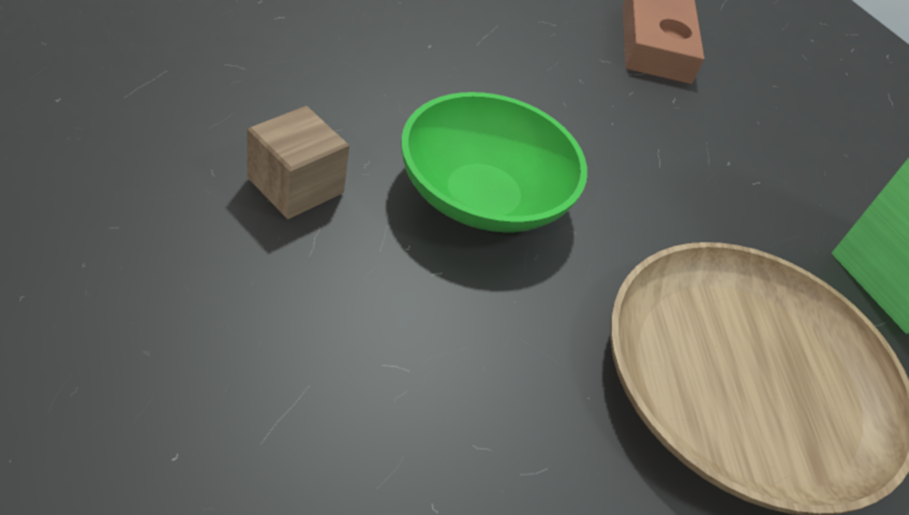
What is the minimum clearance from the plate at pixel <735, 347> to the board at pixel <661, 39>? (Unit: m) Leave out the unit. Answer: 0.16
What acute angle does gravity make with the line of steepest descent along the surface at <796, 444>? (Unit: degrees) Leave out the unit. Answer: 90
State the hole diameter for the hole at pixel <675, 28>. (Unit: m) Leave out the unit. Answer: 0.02
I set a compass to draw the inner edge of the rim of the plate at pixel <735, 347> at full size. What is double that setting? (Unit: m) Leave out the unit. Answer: 0.13
